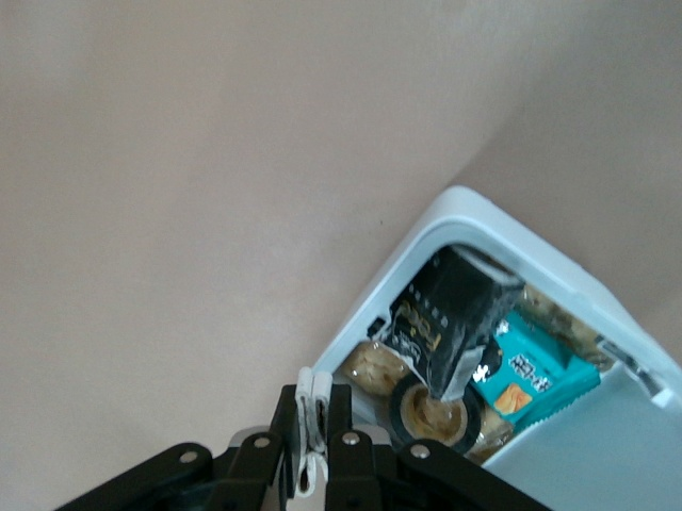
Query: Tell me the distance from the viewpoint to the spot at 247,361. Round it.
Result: 41 centimetres.
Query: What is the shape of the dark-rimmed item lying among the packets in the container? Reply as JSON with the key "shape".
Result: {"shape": "ring"}
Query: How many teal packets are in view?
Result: Just one
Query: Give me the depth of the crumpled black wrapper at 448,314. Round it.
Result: 19 centimetres.
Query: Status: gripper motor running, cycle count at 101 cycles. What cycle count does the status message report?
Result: The status message reports a count of 101 cycles.
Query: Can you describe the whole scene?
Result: A black gripper holds a folded white strip of material beside a white container on a plain beige surface. The container holds several packaged items, including a black packet and a teal one, along with a dark ring-shaped item.
